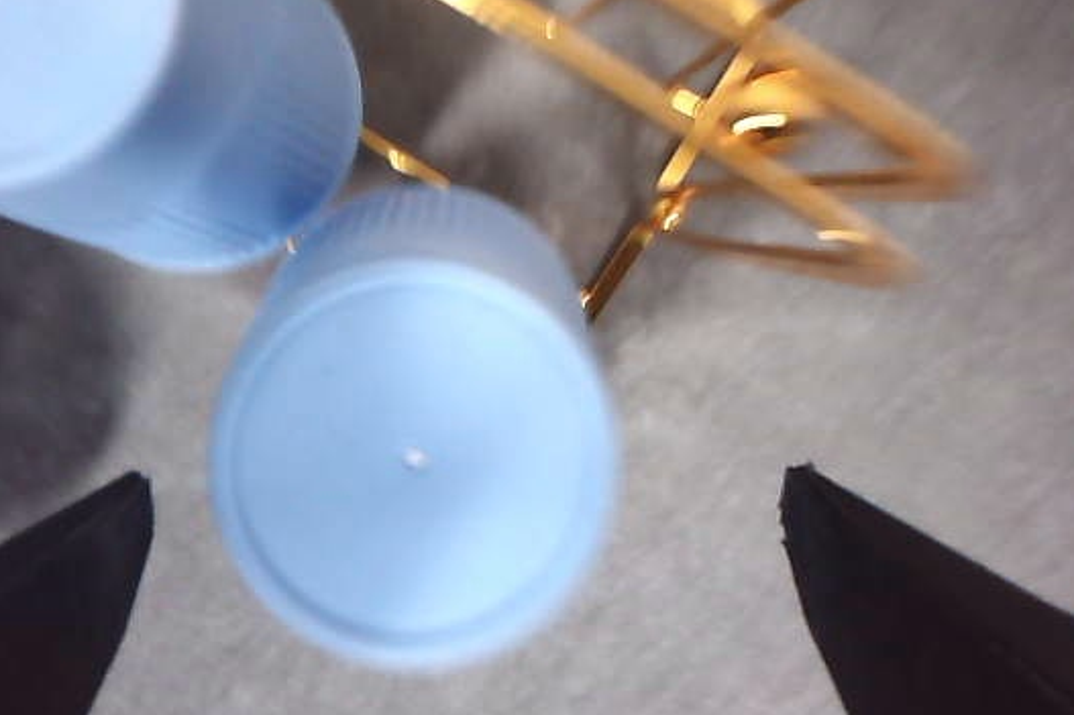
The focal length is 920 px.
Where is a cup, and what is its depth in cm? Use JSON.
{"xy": [416, 445], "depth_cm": 12.5}
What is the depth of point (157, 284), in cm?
27.1
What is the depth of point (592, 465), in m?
0.126
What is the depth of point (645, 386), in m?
0.270
